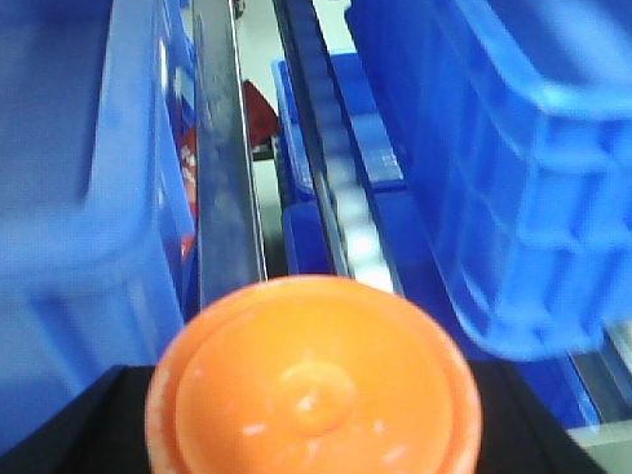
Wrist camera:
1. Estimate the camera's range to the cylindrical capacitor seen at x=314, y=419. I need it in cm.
It's 8.2 centimeters away.
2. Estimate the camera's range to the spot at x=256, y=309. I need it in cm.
It's 9.2 centimeters away.
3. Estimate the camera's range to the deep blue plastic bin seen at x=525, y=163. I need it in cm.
It's 27.3 centimeters away.
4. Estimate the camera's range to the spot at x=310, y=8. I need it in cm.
It's 60.7 centimeters away.
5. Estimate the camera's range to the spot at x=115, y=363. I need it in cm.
It's 22.3 centimeters away.
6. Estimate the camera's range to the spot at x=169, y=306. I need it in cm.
It's 23.4 centimeters away.
